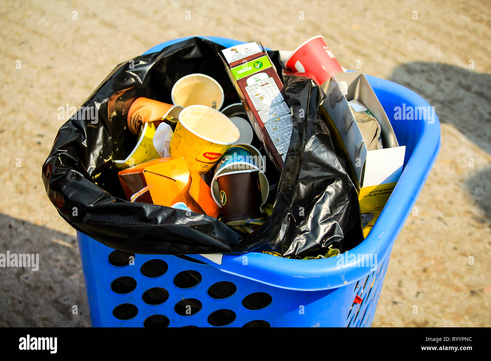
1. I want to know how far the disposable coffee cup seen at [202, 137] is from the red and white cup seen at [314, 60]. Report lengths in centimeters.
21.9
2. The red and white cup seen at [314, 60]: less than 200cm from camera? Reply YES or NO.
YES
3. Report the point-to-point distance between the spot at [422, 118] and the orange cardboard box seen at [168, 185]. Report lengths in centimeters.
34.4
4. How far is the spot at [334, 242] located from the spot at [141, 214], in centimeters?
21.7
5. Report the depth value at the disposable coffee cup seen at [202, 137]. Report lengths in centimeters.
70.6
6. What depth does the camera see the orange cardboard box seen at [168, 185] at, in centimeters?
67.4
